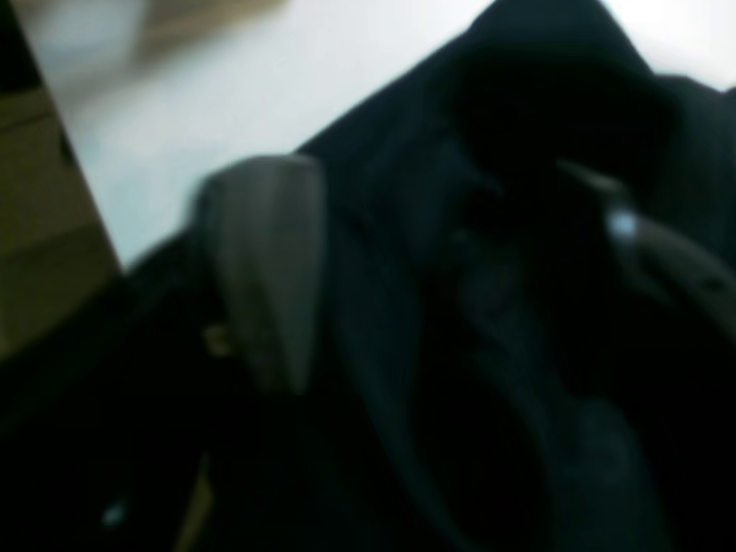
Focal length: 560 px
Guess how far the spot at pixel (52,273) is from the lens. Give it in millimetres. That's 928 mm.
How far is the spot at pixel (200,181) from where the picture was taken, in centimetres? It's roughly 19 cm from the lens.
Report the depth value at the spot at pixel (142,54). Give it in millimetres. Looks like 195 mm.
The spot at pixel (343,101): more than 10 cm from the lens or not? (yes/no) Yes
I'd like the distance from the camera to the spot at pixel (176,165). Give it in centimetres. 19 cm, roughly.
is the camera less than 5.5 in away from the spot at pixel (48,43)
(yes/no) No
